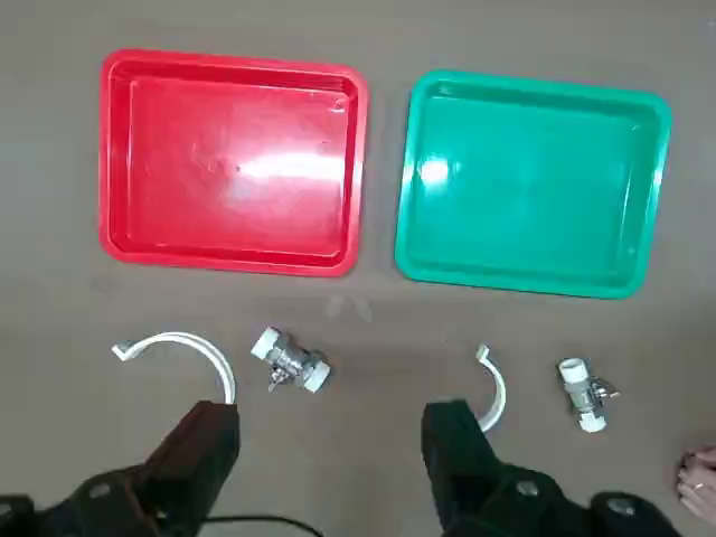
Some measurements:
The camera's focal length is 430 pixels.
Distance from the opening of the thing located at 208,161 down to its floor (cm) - 2.2 centimetres
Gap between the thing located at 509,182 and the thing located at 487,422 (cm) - 8.1 centimetres
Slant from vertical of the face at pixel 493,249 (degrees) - 90 deg
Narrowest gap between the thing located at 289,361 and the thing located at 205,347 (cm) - 4.5 centimetres
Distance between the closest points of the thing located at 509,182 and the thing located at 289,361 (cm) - 15.7 centimetres
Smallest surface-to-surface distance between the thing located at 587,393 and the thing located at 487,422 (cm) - 7.1 centimetres
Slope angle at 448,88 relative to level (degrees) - 58 deg
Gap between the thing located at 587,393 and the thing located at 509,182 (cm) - 8.4 centimetres
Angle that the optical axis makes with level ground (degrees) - 84 deg
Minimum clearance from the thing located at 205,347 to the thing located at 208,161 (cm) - 9.4 centimetres
